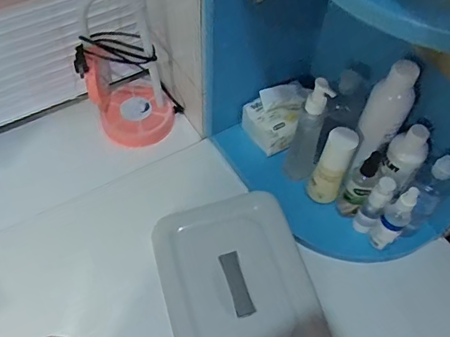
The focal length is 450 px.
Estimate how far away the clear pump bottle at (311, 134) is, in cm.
67.8
